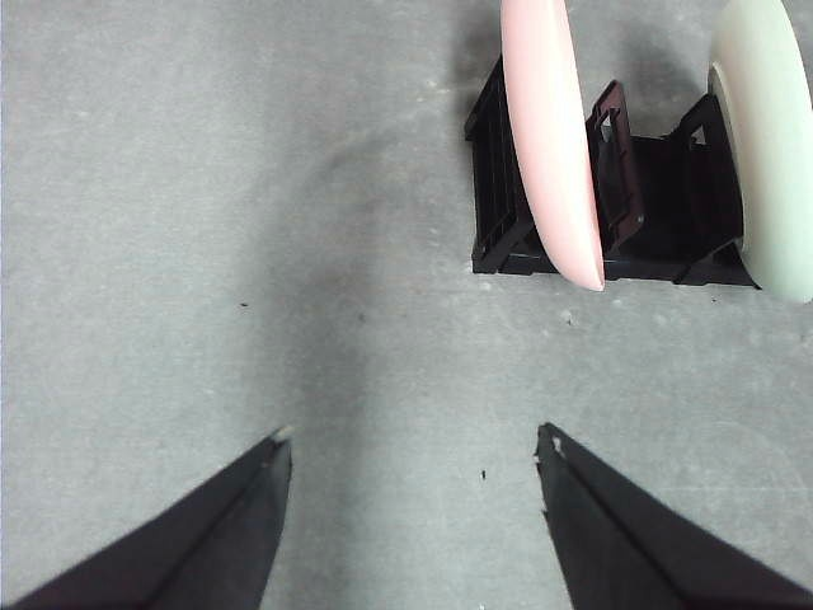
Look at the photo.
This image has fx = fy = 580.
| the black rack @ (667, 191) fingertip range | 38.3 centimeters. |
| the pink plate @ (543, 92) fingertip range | 20.7 centimeters. |
